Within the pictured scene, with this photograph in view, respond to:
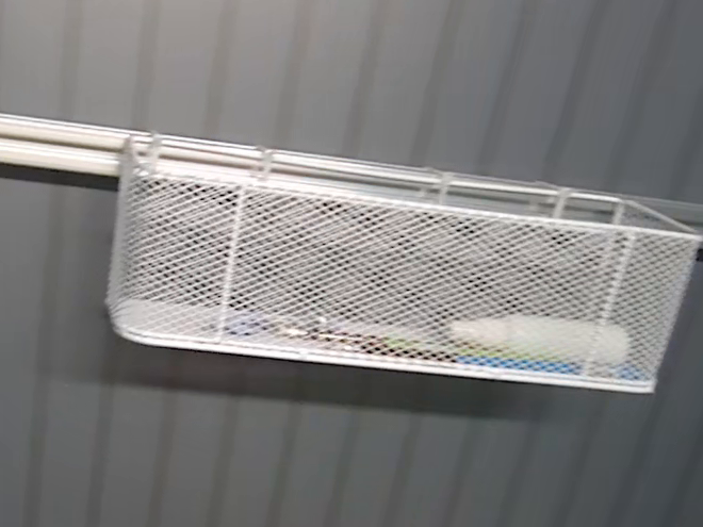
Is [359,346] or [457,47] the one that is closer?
[359,346]

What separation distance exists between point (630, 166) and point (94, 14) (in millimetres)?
453

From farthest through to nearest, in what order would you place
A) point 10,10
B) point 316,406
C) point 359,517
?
point 359,517 > point 316,406 > point 10,10

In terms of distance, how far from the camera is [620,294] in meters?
0.579

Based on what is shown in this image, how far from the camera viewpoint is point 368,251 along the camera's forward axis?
1.637ft

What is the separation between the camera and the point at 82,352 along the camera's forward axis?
56.4 cm

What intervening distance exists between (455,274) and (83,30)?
1.011 feet

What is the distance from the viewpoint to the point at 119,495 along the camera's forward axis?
0.604 meters

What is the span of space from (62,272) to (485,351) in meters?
0.322

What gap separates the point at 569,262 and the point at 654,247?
0.059 metres

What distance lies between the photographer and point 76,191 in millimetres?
536

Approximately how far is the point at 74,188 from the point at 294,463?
30.8 centimetres

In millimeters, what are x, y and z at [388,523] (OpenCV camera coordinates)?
(31, 233, 716)

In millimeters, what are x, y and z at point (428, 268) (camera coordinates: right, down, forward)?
(43, 5, 523)

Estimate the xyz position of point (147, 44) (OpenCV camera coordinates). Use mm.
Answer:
(-152, -154, 537)

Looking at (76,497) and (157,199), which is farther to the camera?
(76,497)

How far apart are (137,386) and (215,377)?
68 millimetres

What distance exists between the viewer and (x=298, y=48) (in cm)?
58.2

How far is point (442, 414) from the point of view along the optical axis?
70.9 centimetres

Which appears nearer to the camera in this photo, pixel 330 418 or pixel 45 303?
pixel 45 303

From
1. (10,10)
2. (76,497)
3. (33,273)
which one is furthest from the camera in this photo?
(76,497)

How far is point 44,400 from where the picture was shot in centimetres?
55.9

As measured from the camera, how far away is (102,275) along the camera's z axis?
1.833ft
